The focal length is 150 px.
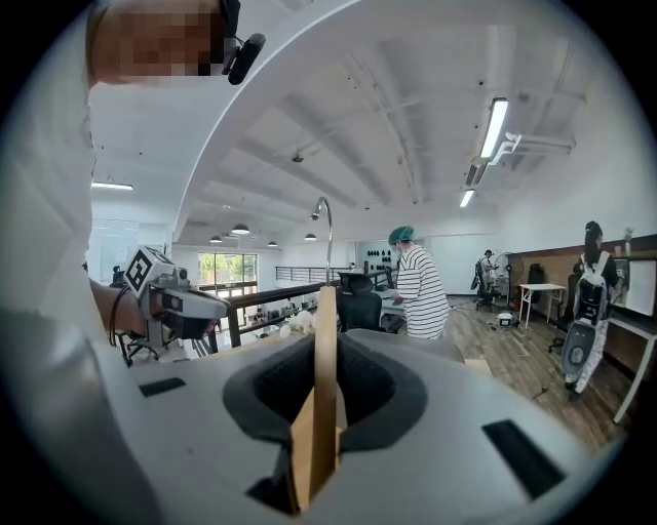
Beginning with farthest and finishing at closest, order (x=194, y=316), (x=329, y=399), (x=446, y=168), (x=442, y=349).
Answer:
(x=446, y=168) > (x=442, y=349) > (x=194, y=316) > (x=329, y=399)

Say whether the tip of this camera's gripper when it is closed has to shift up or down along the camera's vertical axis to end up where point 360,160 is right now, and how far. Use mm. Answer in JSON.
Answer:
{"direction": "up", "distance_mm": 2373}

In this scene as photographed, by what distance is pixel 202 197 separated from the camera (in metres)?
3.527

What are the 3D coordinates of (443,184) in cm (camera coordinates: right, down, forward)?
(327.4, -214.3, 352.3)

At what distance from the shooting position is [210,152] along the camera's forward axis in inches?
36.80

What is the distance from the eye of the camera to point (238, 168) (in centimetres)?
311.5

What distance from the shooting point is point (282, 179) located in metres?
3.906

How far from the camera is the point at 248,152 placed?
2598 millimetres

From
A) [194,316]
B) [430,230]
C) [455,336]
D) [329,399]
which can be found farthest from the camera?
[430,230]

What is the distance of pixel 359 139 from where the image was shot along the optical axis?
254.0cm

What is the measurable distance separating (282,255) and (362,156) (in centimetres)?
526.4

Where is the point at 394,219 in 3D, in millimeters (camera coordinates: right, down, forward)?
(2530, -1514, 5525)

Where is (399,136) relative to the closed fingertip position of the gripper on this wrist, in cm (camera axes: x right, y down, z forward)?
(126.2, -220.6, 204.1)

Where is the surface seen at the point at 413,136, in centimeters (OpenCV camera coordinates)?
(153.5, -222.1, 215.0)

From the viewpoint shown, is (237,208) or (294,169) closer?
(294,169)

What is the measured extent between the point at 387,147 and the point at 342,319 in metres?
3.283

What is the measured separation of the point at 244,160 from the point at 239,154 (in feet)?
0.739

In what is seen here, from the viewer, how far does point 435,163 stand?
2770 mm

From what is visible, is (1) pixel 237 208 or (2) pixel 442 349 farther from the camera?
(1) pixel 237 208

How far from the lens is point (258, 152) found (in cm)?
272.9

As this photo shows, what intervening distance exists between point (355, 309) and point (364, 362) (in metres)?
1.248

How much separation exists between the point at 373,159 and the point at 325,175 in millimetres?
1402

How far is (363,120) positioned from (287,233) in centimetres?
558.9

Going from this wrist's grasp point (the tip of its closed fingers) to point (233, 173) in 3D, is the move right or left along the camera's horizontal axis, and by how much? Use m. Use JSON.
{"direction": "left", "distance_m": 2.422}

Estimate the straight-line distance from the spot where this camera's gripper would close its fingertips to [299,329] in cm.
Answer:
49.8

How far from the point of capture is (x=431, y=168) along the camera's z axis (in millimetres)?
2995

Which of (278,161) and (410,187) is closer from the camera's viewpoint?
(278,161)
